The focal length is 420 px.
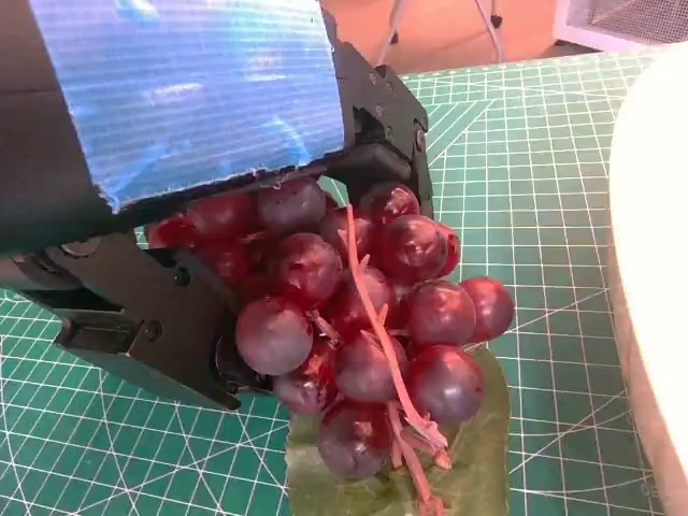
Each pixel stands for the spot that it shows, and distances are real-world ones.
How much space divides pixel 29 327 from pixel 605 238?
10.23 inches

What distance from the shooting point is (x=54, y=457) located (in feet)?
0.50

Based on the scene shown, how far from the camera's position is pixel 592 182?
0.18 metres

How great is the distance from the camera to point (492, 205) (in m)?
0.19

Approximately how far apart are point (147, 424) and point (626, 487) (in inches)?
5.96

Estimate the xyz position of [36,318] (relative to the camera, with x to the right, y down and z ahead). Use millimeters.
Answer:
(-150, 28, 204)

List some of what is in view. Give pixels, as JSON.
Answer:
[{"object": "green leaf", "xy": [472, 474]}, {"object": "grapes", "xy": [356, 323]}]

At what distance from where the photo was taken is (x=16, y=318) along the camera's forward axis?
0.21m

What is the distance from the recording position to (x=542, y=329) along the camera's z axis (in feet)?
0.47

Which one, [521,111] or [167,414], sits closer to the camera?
[167,414]

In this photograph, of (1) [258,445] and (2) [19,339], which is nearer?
(1) [258,445]

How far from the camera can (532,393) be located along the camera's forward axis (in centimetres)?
13.1

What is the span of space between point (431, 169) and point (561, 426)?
0.438 ft

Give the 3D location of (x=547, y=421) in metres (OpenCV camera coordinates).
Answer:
(0.061, 0.048, 0.124)

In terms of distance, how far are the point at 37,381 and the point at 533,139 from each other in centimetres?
25.6

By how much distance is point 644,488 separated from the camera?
0.11 m

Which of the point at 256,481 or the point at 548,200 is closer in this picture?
the point at 256,481

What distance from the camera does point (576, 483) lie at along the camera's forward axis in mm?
113
